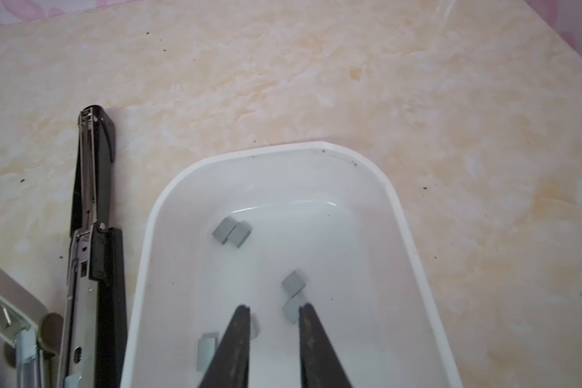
State the lateral offset of the white tray at (143, 259) with respect to the gripper tips. Reply in plain English.
Probably 3.1 inches to the left.
For this image, determine the depth of the white tray at (143, 259). Reply in plain English.
Roughly 6.4 inches.
